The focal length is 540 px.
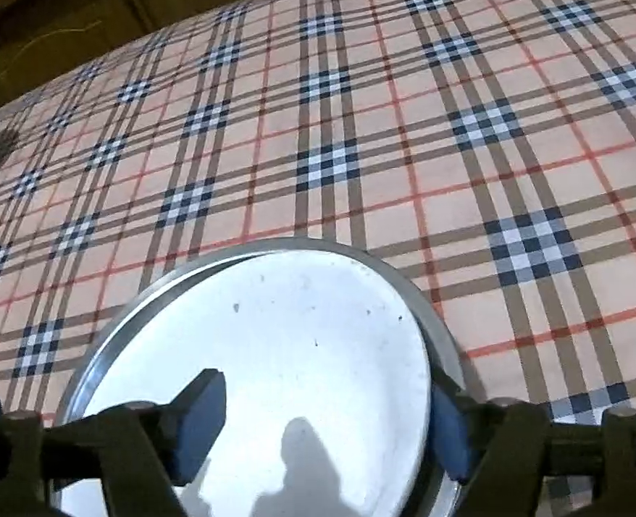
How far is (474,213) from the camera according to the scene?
0.273 m

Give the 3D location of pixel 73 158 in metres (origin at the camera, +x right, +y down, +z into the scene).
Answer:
(-0.232, -0.094, 0.470)

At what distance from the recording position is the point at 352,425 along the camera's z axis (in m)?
0.176

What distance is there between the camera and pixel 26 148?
1.741 feet

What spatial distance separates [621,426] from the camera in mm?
78

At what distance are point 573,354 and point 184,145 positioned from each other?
0.323 m

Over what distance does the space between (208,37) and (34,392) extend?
0.405 metres

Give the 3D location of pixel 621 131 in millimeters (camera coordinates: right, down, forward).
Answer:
(175, -73, 271)

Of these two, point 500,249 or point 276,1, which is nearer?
point 500,249

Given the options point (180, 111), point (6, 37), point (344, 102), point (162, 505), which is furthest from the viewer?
point (6, 37)

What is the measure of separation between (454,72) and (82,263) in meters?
0.298

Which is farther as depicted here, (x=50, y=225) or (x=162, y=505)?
(x=50, y=225)

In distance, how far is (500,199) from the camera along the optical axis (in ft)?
0.897

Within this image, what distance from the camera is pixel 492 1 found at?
0.410 m

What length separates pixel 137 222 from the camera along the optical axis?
369 mm

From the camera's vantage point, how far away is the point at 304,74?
425 millimetres

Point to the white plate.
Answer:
(308,359)

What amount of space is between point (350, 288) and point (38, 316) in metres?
0.261
